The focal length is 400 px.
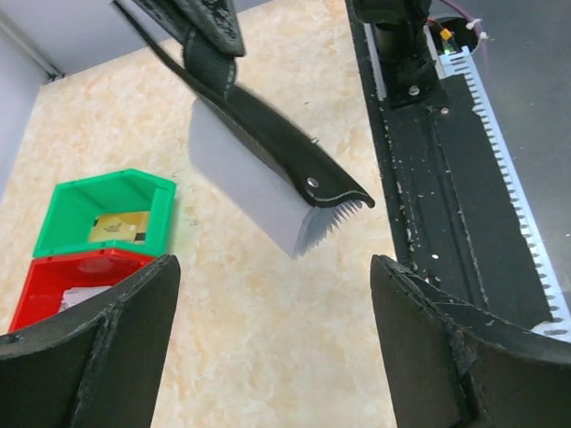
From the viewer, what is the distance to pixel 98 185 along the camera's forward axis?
0.580m

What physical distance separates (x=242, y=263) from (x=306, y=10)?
0.476 metres

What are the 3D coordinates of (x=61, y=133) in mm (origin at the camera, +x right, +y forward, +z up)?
(-453, 795, 162)

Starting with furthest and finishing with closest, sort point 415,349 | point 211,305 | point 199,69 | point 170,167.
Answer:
point 170,167
point 211,305
point 199,69
point 415,349

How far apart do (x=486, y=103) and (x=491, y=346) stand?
20.26 inches

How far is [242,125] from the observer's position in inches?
5.98

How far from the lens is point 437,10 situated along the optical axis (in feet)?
1.991

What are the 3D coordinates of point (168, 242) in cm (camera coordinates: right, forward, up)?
(-17.0, 57.9, -4.2)

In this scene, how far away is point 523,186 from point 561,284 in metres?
0.113

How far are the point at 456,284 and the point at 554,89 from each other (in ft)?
0.895

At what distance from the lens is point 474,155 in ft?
1.582

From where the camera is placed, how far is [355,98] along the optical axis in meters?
0.589

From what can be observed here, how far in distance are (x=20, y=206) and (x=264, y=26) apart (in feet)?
1.840

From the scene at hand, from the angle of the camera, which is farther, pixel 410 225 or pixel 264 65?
pixel 264 65

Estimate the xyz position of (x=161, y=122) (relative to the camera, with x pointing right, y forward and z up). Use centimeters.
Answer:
(-21.9, 70.6, 16.2)

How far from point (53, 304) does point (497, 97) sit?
2.134ft

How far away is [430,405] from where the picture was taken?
0.093 metres

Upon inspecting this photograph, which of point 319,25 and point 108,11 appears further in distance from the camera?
point 108,11

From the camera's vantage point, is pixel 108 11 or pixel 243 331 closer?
pixel 243 331

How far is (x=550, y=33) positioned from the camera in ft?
1.725

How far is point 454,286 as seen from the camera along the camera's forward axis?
426 millimetres

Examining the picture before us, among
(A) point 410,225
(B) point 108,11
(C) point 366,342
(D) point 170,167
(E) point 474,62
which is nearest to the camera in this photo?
(C) point 366,342

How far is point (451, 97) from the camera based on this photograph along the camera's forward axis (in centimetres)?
52.9
